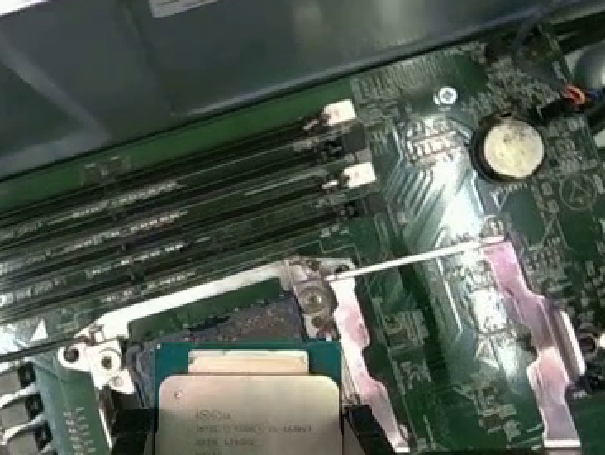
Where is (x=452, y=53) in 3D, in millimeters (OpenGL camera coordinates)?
(51, 60, -231)

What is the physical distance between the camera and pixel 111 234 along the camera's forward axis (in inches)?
8.46

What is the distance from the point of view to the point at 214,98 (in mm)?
206

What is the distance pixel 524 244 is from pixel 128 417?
5.74 inches

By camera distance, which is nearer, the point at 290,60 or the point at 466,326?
the point at 290,60

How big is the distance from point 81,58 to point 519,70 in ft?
0.530

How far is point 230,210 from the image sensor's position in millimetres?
218

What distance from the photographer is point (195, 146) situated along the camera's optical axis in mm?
218

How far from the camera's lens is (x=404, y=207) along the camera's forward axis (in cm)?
22.8

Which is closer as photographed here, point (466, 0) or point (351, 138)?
point (466, 0)

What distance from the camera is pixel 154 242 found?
0.216m

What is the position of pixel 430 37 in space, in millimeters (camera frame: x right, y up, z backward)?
(42, 63, -222)

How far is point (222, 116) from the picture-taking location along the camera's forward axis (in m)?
0.219

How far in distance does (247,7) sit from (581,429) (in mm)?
182

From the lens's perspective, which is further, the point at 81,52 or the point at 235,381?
the point at 235,381

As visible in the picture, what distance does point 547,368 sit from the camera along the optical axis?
0.185 meters

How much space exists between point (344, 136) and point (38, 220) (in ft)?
0.343
